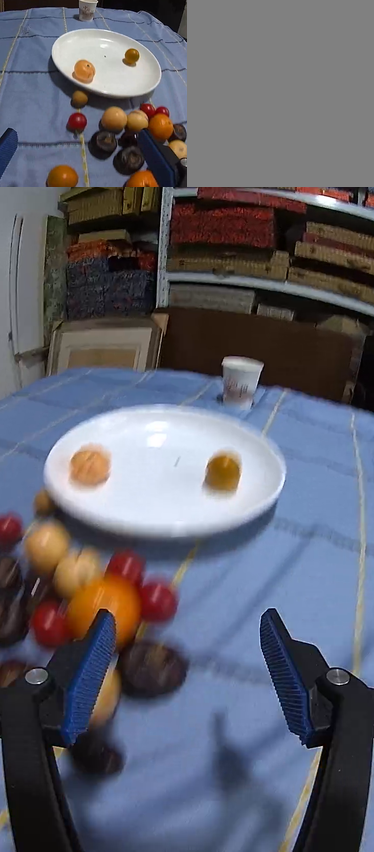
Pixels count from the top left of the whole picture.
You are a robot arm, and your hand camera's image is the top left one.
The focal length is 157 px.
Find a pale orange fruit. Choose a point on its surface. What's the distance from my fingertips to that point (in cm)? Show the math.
Where the fingertips would meet: at (76, 128), depth ≈ 13.1 cm
Pale orange fruit: at (84, 70), depth ≈ 29.3 cm
Forward = object depth - fingertip depth = 29.3 - 13.1 = 16.2 cm
Right of the fingertips ≈ 1.5 cm
Down from the fingertips ≈ -6.6 cm
Straight-line distance = sqrt(forward^2 + right^2 + down^2) = sqrt(16.2^2 + 1.5^2 + (-6.6)^2) = 17.6 cm
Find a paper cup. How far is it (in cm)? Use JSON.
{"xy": [88, 9], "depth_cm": 51.4}
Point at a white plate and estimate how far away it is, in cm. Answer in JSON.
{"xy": [145, 83], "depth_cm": 32.1}
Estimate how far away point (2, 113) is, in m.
0.25
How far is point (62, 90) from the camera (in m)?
0.30
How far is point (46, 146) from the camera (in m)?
0.22
